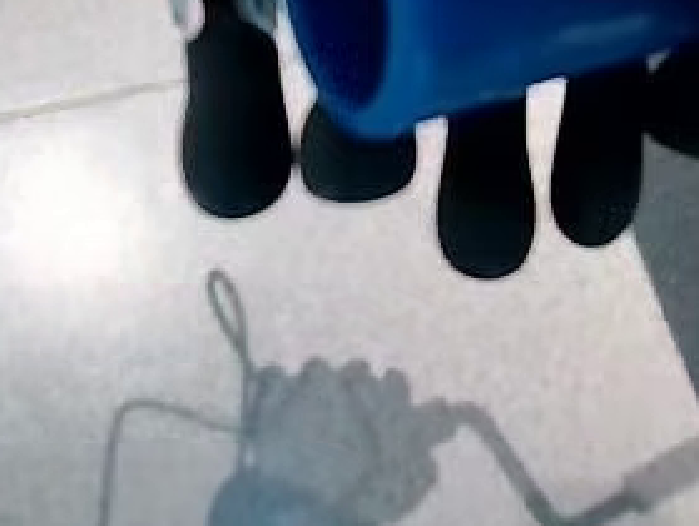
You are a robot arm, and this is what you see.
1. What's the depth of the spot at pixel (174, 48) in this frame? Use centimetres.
about 43.4 cm
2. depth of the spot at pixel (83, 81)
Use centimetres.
about 42.1 cm
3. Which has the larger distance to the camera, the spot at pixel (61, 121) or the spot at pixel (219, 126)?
the spot at pixel (61, 121)
